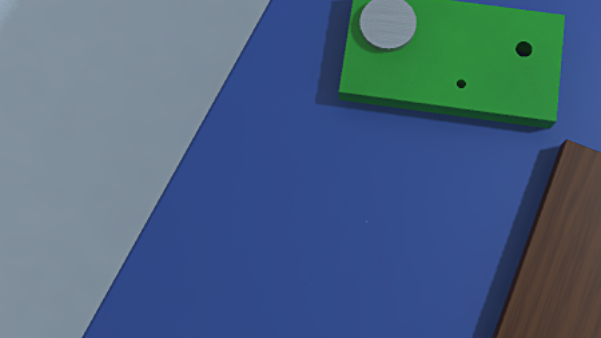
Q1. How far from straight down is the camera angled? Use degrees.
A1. 12

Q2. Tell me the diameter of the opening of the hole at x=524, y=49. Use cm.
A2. 1.0

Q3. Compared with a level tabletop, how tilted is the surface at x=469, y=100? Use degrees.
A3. 1

